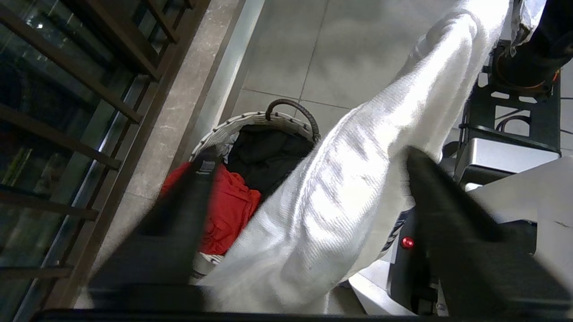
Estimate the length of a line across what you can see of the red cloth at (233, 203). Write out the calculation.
True size ≈ 18.0 cm
Edge pixels: (221, 254), (240, 176)
Size in pixels = √((240 - 221)² + (254 - 176)²) = 80 px
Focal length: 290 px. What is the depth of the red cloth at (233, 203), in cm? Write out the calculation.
Depth = focal length · true size / size in pixels = 290 · 18.0 / 80 = 65.2 cm
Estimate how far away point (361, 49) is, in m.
1.128
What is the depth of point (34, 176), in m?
0.587
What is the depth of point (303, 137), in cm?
71.6
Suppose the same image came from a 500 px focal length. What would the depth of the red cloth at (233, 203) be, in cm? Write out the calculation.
Depth = focal length · true size / size in pixels = 500 · 18.0 / 80 = 112.5 cm
